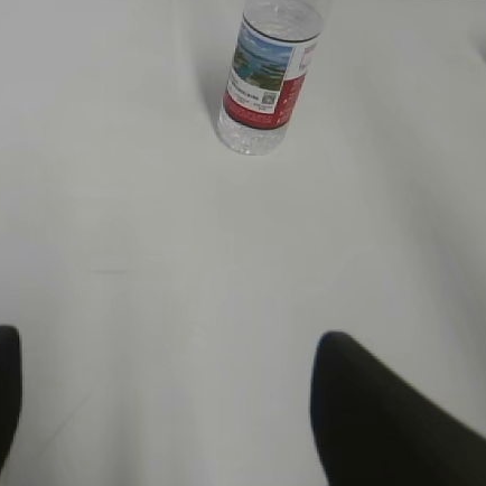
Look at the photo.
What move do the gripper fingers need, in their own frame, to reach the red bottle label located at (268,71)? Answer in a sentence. In gripper coordinates, the offset from the fingertips to the red bottle label located at (268,71) is 7.5 cm right, 2.3 cm up and 33.0 cm forward.
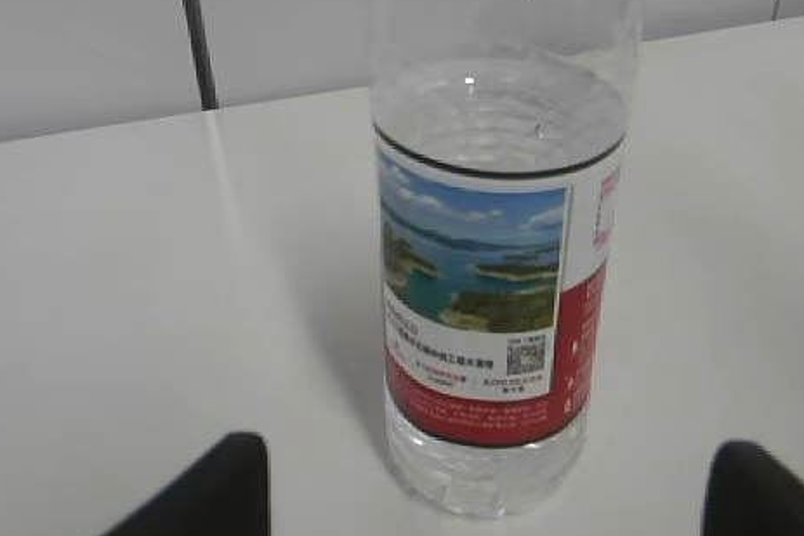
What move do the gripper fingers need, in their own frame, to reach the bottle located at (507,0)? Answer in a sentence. In gripper coordinates, the offset from the fingertips to the bottle located at (507,0) is 0.2 cm right, 6.1 cm up and 7.9 cm forward.
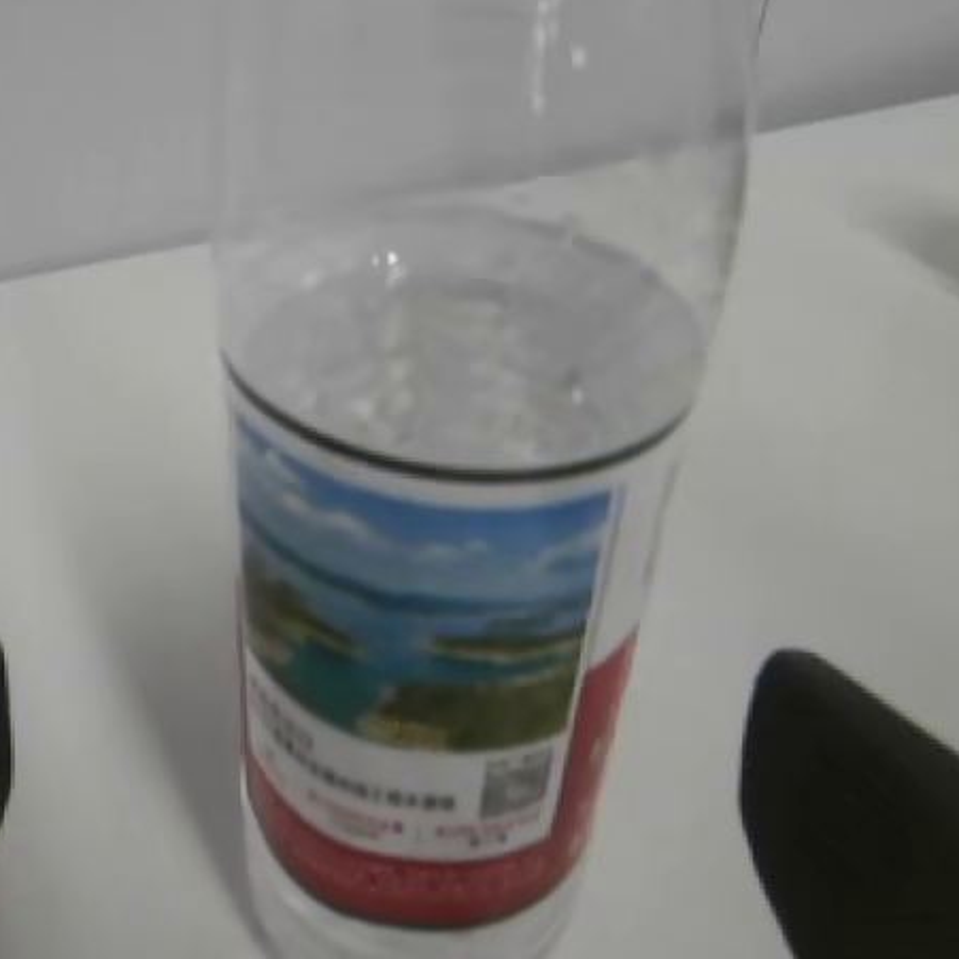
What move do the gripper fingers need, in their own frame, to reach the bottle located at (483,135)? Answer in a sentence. In gripper coordinates, the offset from the fingertips to the bottle located at (483,135) is 4.6 cm right, 2.4 cm up and 38.4 cm forward.
